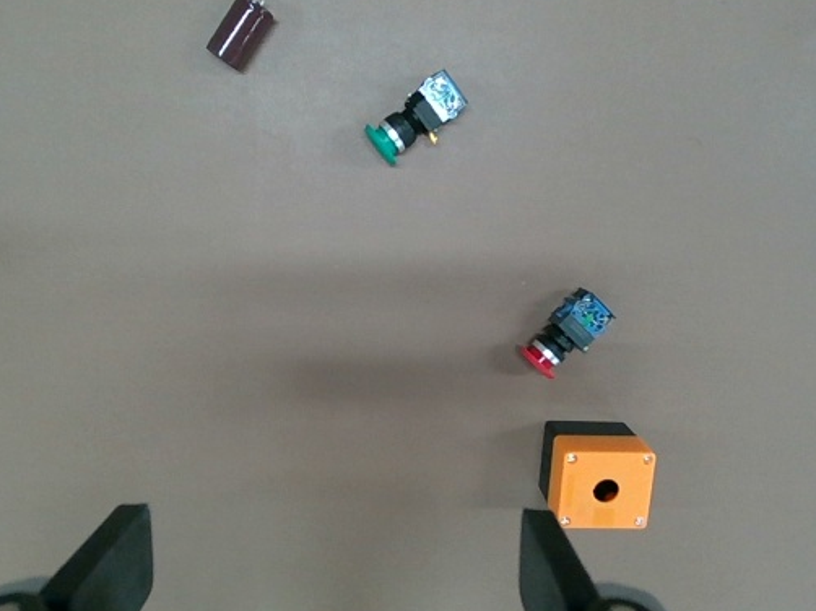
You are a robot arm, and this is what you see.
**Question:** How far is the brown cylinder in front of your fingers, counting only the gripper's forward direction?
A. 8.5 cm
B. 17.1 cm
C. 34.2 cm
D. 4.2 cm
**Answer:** C.

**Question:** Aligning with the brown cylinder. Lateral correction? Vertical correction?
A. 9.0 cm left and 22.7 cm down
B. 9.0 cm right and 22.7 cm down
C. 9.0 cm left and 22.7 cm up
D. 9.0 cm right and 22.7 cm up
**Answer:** C.

